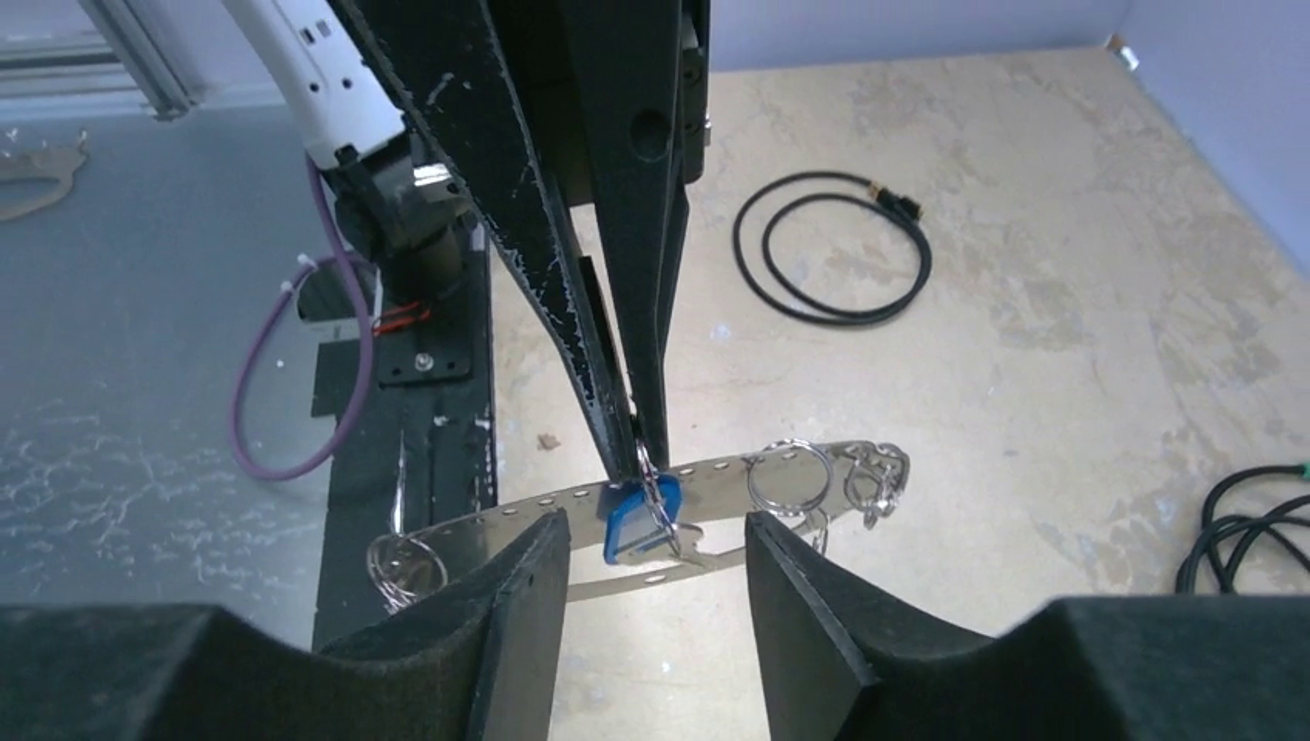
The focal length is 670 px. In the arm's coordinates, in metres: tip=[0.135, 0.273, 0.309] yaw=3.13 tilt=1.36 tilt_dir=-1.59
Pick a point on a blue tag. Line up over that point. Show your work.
Blue tag: at (634, 533)
Spot straight below the gripper: (656, 534)
Error right in the image ≈ -0.005 m
Error up in the image ≈ 0.000 m
Image right, in the arm's axes = (cos(yaw), sin(yaw)) = (cos(3.13), sin(3.13)) = (-1.000, 0.012)
Image up, in the arm's axes = (-sin(yaw), cos(yaw)) = (-0.012, -1.000)
Move = error right × image right + error up × image up = -0.005 × (-1.000, 0.012) + 0.000 × (-0.012, -1.000) = (0.005, 0.000) m
New position = tip + move = (0.135, 0.273) + (0.005, 0.000) = (0.140, 0.273) m
Length of the move = √(0.005² + 0.000²) = 0.005 m
Lined up to begin with (within 0.02 m)? 0.005 < 0.02, so yes
